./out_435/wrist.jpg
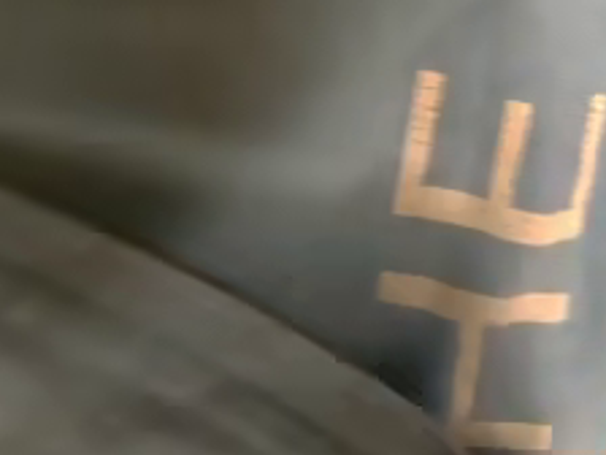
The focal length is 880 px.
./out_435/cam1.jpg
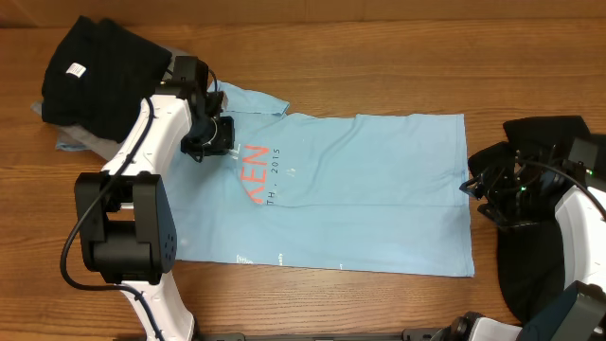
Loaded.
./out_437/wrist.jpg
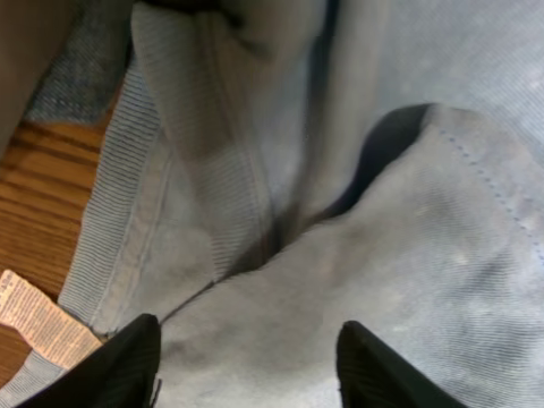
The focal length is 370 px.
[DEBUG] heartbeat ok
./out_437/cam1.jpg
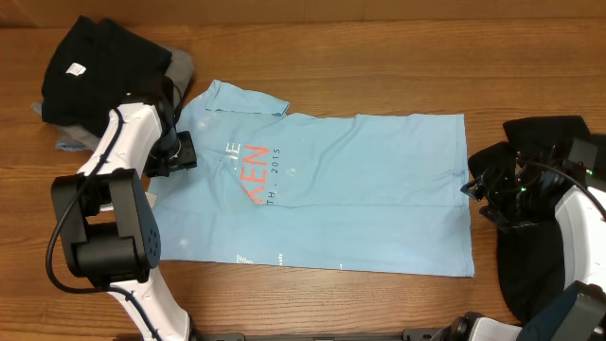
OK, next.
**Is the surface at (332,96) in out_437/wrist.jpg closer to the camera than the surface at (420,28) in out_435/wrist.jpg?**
Yes

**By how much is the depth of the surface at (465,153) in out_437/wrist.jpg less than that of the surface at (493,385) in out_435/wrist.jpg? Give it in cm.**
4.2 cm

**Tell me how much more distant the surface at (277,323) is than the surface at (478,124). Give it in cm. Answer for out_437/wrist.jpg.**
2.9 cm

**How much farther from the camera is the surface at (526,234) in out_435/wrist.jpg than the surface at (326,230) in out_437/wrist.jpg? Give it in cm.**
2.1 cm

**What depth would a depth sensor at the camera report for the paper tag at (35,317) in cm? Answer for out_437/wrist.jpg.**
13.7 cm

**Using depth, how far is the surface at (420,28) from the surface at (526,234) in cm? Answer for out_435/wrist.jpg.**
3.6 cm

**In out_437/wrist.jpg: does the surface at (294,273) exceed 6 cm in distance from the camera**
Yes

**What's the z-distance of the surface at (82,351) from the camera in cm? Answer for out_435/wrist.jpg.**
13.2 cm

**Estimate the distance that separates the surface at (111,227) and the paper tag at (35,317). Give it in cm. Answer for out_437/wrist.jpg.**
5.7 cm

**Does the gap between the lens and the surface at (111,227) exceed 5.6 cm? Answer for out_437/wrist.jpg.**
Yes

